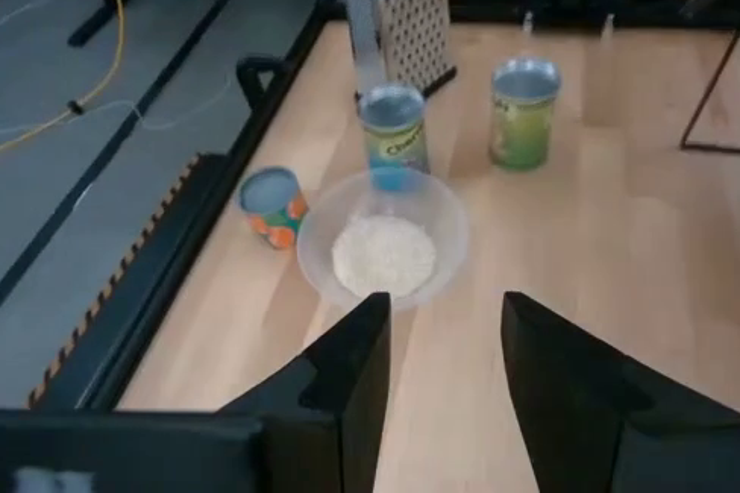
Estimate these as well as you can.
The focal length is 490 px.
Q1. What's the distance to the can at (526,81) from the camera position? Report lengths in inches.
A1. 19.3 in

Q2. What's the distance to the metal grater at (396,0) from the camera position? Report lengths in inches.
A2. 20.5 in

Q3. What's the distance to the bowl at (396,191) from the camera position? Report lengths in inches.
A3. 19.6 in

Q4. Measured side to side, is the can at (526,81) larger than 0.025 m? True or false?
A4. True

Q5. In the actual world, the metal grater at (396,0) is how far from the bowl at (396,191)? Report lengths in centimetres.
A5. 20.6 cm

